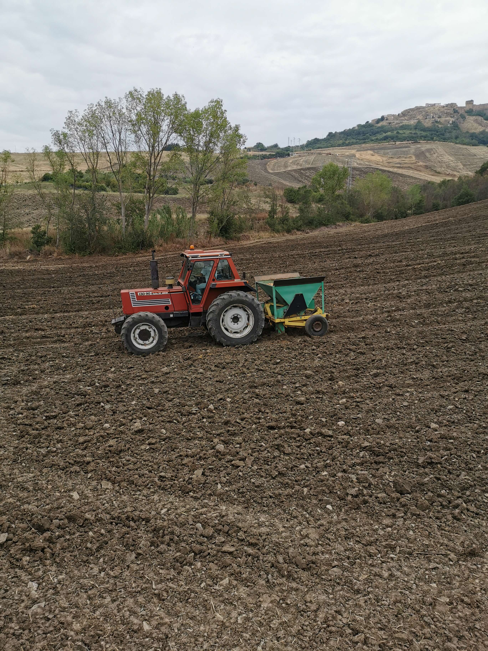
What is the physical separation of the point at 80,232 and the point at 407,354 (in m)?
20.4

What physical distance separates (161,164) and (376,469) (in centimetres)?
2263

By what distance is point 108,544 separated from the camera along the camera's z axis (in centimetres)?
377

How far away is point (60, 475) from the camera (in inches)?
185

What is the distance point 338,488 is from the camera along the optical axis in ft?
14.4

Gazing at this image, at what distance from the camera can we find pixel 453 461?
4.71m

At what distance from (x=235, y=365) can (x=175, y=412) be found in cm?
178

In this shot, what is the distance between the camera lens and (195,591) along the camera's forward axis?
3316 millimetres

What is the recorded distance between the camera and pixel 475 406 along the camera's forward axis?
229 inches

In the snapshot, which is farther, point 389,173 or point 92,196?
point 389,173

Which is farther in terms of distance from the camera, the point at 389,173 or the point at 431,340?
the point at 389,173

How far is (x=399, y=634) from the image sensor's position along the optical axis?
2.93 meters

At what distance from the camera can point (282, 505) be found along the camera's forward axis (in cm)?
420

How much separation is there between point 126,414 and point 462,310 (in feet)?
26.2

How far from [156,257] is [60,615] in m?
19.2

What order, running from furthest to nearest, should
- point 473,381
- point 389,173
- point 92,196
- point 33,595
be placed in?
1. point 389,173
2. point 92,196
3. point 473,381
4. point 33,595

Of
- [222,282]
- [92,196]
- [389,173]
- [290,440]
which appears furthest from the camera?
[389,173]

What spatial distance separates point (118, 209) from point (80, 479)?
2369 cm

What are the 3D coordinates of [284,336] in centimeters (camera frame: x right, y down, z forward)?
(83, 23, 880)

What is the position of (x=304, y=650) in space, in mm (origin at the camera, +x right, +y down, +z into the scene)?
(404, 2164, 2859)

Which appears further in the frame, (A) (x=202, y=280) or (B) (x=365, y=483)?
(A) (x=202, y=280)

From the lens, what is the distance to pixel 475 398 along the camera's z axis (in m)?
6.02

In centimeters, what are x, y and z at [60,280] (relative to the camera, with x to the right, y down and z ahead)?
(-694, -170, 1623)
